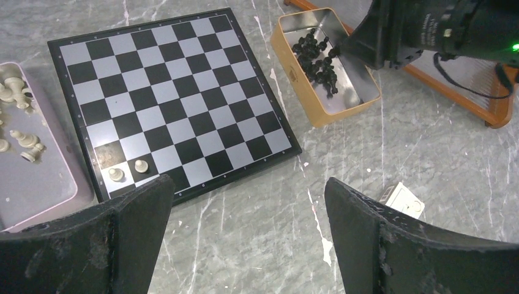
1. Operator check: the board near [172, 102] left or right of TCP?
Left, no doubt.
2. if the hand moves 50 centimeters straight ahead, does it still fall short of the board near [172, 102]
no
